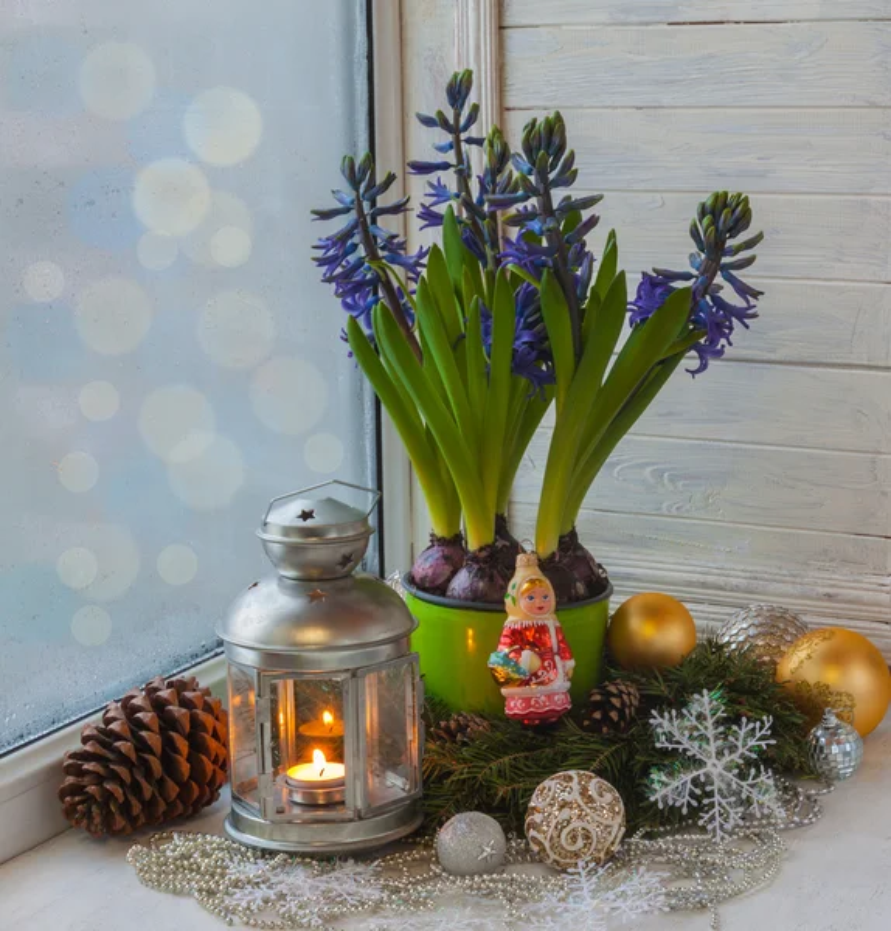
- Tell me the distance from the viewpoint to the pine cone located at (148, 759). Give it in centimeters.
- Roughly 115.1 cm
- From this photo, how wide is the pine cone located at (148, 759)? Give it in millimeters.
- Roughly 81 mm
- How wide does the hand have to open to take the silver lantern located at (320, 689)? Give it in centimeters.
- Roughly 11.0 cm
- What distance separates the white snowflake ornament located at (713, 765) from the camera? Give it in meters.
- Roughly 1.155 m
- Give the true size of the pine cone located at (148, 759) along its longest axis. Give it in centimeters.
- Roughly 11.4 cm
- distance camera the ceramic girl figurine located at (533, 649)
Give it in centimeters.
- Roughly 117.1 cm
